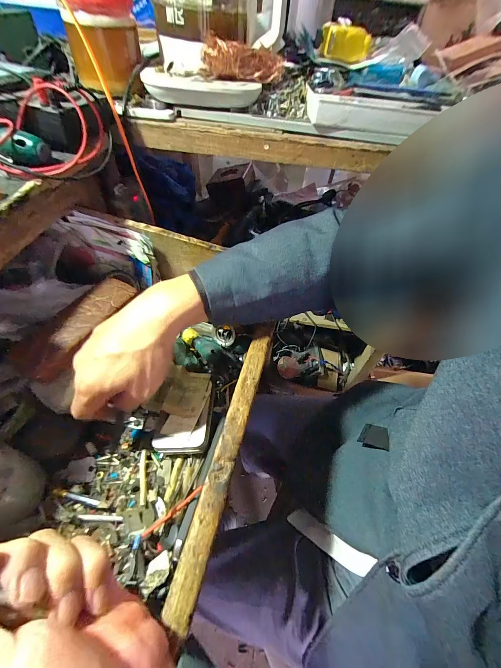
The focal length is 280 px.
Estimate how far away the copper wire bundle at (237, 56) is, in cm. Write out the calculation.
Edge pixels: (201, 53), (283, 73)
Real span ≈ 11.8 cm
Span in pixels = √((283 − 201)² + (73 − 53)²) = 84 px
Distance from the camera = focal length × real span / span in pixels = 280 × 11.8 / 84 = 39.3 cm
